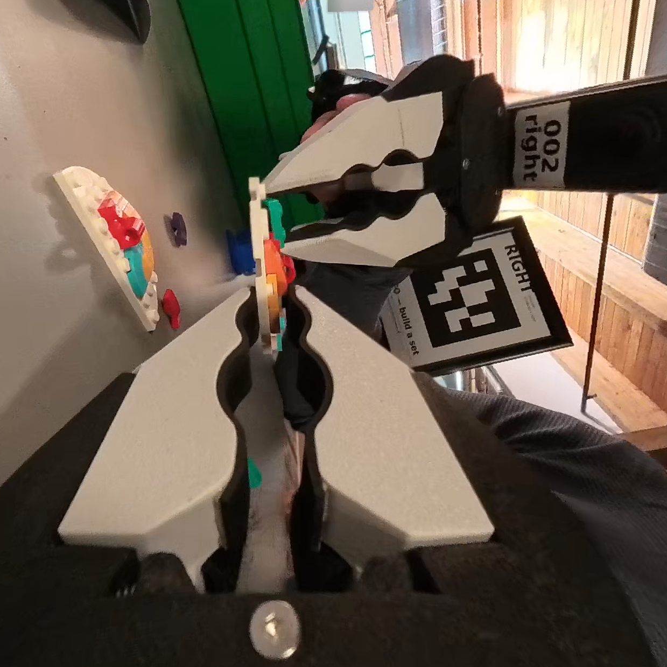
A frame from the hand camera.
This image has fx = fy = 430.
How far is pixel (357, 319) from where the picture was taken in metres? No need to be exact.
About 0.34 m

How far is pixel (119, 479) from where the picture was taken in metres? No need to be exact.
About 0.07 m

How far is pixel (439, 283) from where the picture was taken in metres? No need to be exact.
About 0.81 m

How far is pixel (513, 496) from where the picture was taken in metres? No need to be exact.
About 0.07 m

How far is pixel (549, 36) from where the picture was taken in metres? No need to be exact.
About 4.68 m

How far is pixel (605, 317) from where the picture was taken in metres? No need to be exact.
About 4.79 m

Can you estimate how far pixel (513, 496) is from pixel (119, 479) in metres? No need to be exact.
About 0.06 m

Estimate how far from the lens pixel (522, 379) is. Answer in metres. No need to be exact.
About 5.12 m

